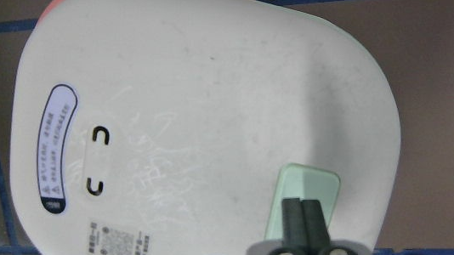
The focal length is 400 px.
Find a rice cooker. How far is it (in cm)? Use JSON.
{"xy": [211, 131], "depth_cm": 16.7}
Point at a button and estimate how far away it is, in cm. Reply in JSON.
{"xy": [317, 183], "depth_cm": 16.5}
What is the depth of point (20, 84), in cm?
18.2
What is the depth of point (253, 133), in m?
0.165
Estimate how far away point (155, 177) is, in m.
0.173
